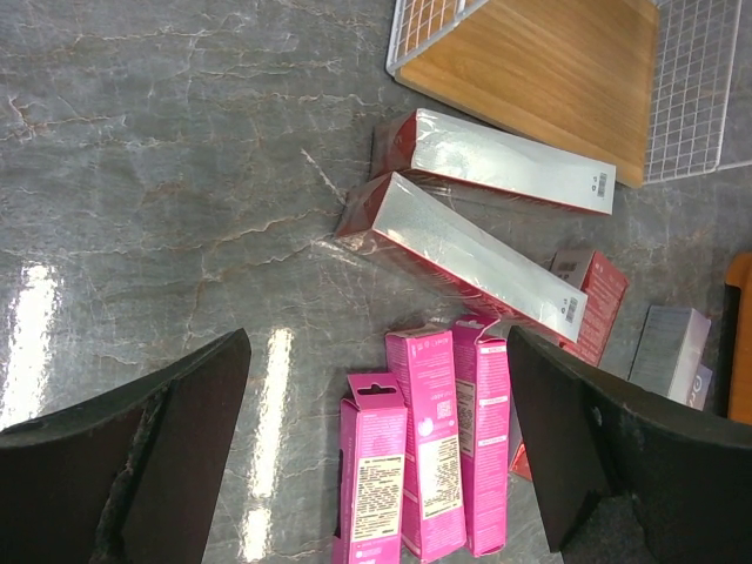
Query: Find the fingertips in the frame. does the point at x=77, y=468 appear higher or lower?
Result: The point at x=77, y=468 is lower in the frame.
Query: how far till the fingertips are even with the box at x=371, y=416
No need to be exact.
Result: Estimated 4 cm.
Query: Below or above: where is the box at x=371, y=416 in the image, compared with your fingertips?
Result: In the image, the box at x=371, y=416 is below the fingertips.
